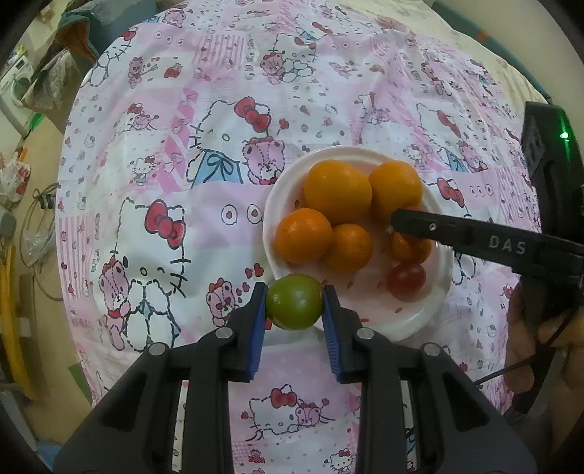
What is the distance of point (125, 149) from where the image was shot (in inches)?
7.16

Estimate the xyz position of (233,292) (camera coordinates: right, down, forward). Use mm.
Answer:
(-48, 47, 171)

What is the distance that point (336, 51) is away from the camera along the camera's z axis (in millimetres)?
295

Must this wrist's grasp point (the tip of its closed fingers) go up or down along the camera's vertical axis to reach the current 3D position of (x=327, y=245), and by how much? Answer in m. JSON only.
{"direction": "up", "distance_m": 0.026}

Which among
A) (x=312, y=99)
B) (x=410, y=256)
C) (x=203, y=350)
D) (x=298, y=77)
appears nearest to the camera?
(x=203, y=350)

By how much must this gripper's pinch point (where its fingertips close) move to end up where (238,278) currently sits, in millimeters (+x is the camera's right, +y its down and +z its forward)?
(-44, 1, 44)

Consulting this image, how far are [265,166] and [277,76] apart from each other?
17.8 centimetres

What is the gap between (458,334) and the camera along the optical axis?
180 millimetres

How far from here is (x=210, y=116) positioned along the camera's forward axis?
0.740 feet

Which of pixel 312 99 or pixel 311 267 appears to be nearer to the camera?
pixel 311 267

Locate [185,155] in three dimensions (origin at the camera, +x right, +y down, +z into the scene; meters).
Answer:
(-0.109, -0.080, 0.201)

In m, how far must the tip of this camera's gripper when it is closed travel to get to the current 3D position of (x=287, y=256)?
0.038

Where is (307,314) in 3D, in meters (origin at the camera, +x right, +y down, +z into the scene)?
(0.007, 0.039, 0.104)

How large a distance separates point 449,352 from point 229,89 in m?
0.420

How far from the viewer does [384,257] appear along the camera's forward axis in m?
0.211

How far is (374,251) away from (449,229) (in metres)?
0.114

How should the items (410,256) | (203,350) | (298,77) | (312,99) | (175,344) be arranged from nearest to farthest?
(203,350), (175,344), (410,256), (312,99), (298,77)

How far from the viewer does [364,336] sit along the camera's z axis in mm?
76

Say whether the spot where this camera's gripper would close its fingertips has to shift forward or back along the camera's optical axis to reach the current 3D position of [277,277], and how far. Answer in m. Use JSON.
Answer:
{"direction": "forward", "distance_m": 0.033}

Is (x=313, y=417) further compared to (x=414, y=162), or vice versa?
(x=414, y=162)

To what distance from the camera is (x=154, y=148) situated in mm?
193

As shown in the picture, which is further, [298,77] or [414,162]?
[298,77]

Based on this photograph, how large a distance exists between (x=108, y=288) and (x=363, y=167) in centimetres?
28.4

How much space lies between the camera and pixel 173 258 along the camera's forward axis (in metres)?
0.165

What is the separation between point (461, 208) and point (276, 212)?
23.0cm

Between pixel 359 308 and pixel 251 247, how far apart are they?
0.108 m

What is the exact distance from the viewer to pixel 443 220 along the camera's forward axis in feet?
0.405
